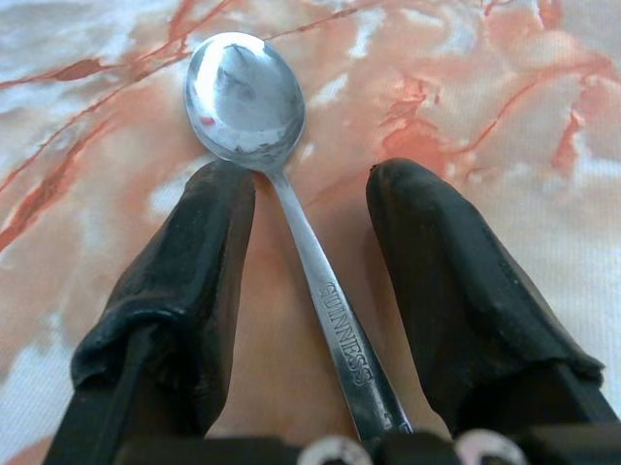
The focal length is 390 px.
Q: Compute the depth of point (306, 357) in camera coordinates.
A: Estimated at 9.5 cm.
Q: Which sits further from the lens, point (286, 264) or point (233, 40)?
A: That would be point (233, 40).
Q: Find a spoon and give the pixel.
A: (246, 97)
